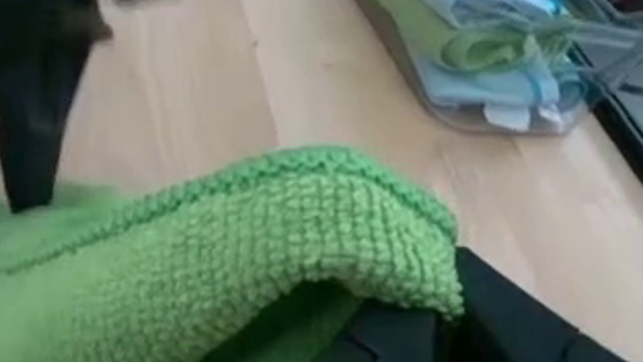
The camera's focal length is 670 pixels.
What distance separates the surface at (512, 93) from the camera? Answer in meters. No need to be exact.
The surface at (512, 93) sits about 0.47m away.
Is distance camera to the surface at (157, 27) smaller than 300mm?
nope
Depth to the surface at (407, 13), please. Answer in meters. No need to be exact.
0.47m, roughly.
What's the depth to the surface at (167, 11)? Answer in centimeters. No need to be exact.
43cm.
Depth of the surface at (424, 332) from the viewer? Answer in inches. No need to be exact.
The depth is 3in.
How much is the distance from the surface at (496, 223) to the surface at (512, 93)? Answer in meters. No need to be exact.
~0.11m
